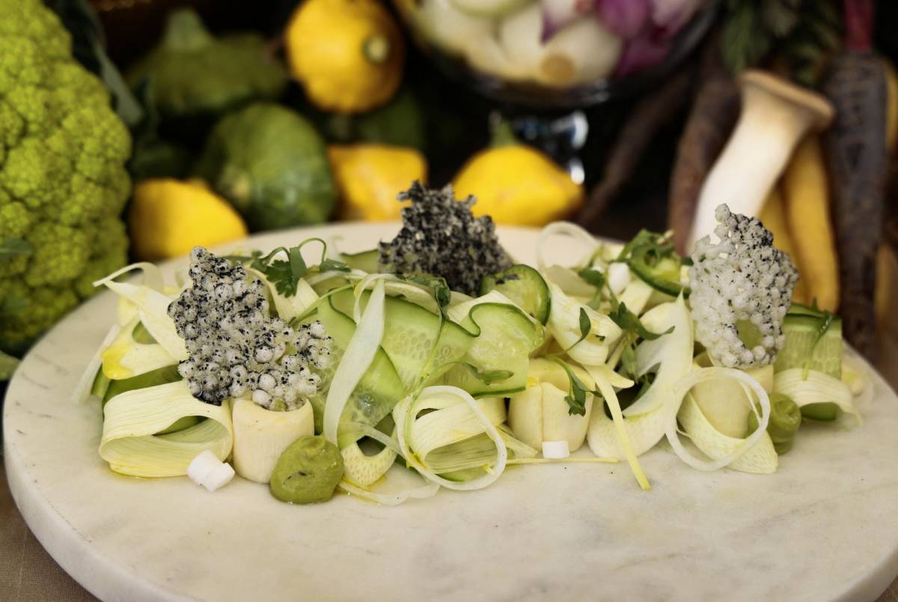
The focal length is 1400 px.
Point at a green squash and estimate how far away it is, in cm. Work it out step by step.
Pixel: (206, 69)
Opposite edges: (135, 66), (286, 75)
Span in the image = √((286 − 135)² + (75 − 66)²) = 151 px
True span ≈ 7.8 cm
Distance from the camera = focal length × true span / span in the image = 1400 × 7.8 / 151 = 72.3 cm
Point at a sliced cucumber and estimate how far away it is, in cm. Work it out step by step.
Pixel: (369, 386)
Opposite edges: (326, 296), (371, 426)
Span in the image = √((371 − 326)² + (426 − 296)²) = 138 px
True span ≈ 5.0 cm
Distance from the camera = focal length × true span / span in the image = 1400 × 5.0 / 138 = 50.7 cm
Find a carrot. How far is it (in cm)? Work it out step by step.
Pixel: (701, 143)
Opposite edges: (678, 251), (718, 46)
Span in the image = √((718 − 678)² + (251 − 46)²) = 209 px
True span ≈ 10.3 cm
Distance from the camera = focal length × true span / span in the image = 1400 × 10.3 / 209 = 69.0 cm
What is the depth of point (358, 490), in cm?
50.9
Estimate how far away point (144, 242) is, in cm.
65.5
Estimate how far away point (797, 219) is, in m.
0.67
